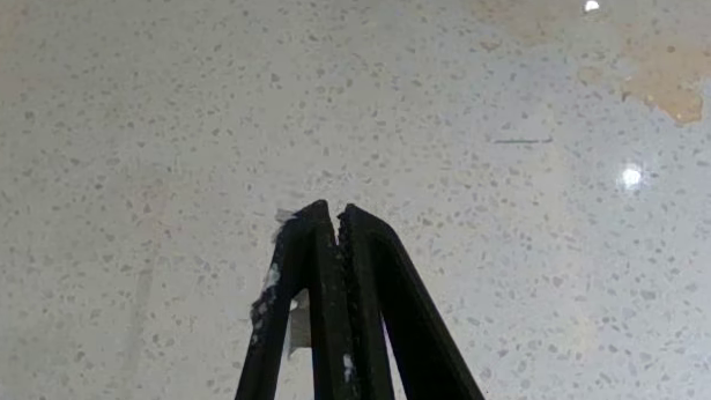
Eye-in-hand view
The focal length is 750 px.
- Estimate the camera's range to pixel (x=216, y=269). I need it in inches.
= 11.5
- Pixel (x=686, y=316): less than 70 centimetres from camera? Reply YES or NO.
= YES.
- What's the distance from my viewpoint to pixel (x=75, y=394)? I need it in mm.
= 256
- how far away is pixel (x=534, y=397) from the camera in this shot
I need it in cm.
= 27.3
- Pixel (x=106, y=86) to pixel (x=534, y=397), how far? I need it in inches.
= 9.0
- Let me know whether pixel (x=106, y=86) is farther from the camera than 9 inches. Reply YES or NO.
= YES.
